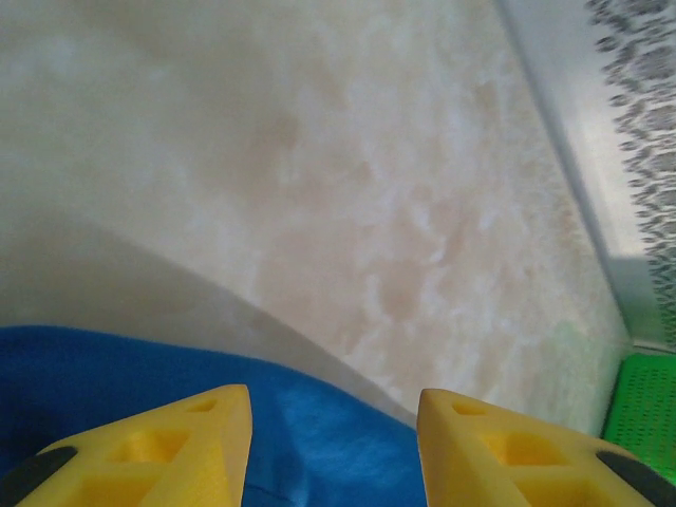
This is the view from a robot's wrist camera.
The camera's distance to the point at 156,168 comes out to 5.1in.
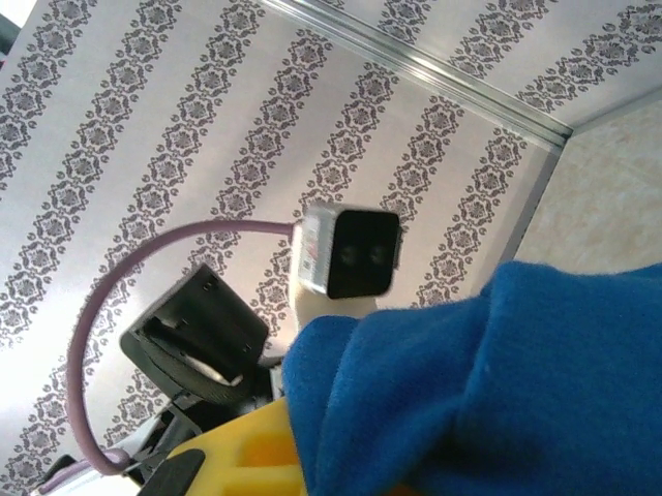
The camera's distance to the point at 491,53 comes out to 24.8in.
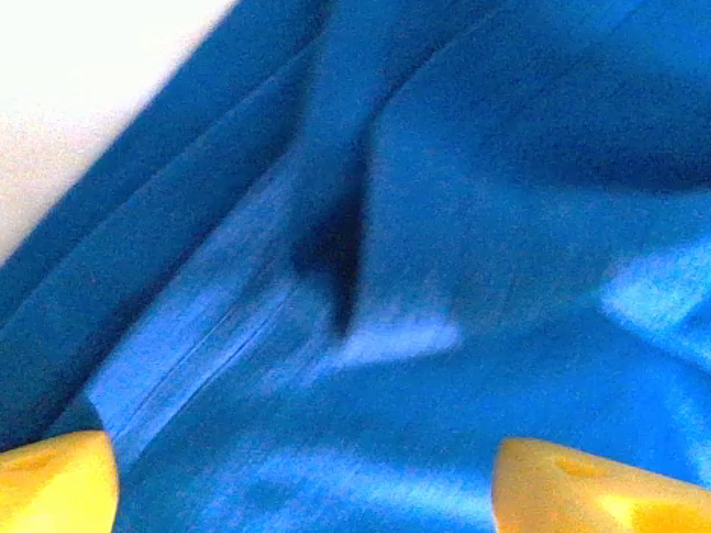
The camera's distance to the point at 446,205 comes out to 4.0in.
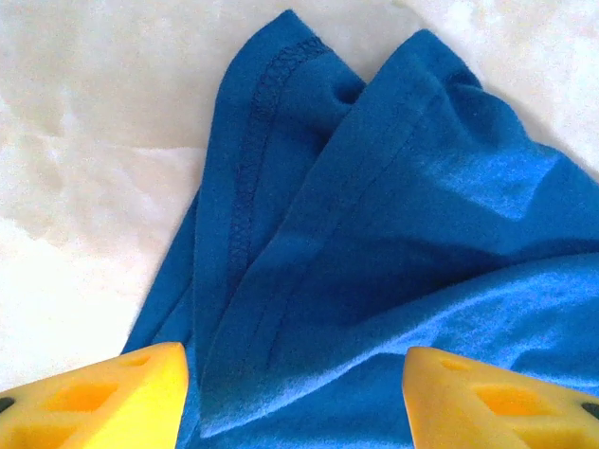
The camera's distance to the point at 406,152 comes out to 4.6in.
